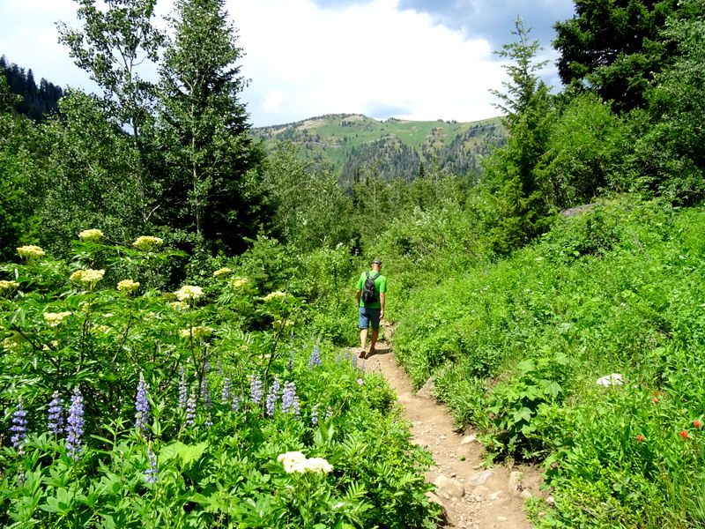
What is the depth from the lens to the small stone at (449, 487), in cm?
418.4
